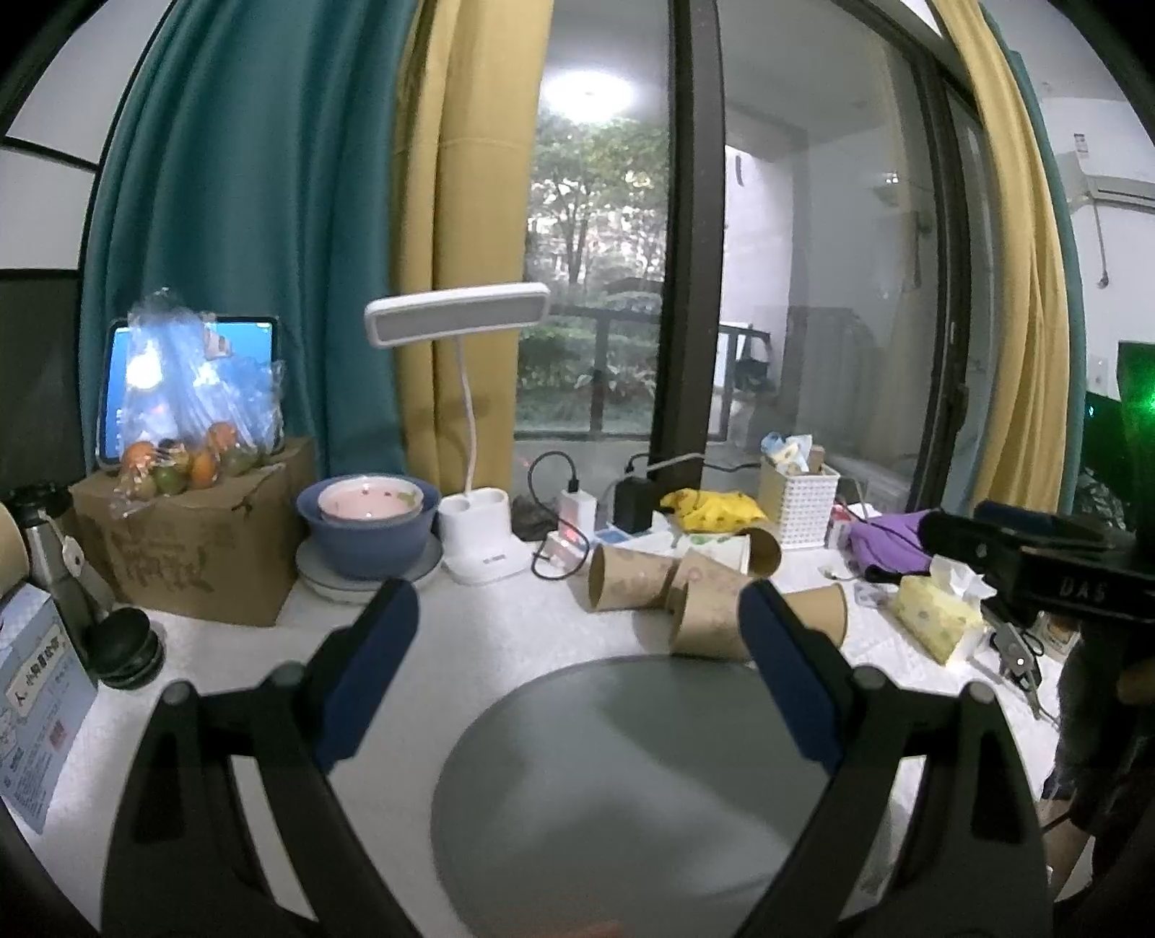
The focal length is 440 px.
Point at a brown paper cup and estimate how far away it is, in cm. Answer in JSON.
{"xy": [623, 578], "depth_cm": 42.7}
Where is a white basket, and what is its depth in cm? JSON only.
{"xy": [795, 503], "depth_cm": 57.0}
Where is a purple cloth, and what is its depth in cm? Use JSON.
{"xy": [888, 542], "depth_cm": 52.8}
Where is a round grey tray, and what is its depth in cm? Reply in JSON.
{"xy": [639, 793], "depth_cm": 23.2}
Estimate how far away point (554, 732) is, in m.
0.29
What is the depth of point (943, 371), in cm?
84.2
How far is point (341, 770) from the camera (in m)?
0.22
